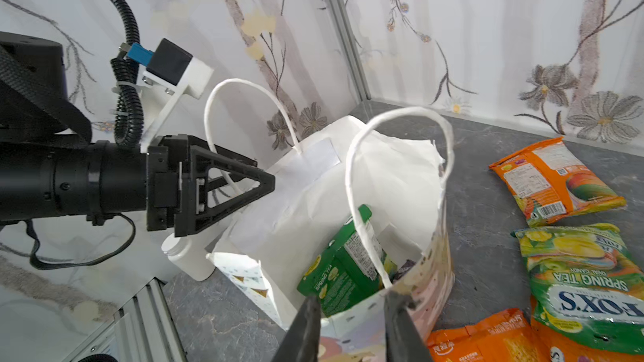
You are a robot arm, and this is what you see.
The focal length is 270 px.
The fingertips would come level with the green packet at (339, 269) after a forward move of 0.19 metres.
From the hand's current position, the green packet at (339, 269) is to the left.
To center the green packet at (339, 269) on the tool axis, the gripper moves 0.01 metres to the left and 0.19 metres down.
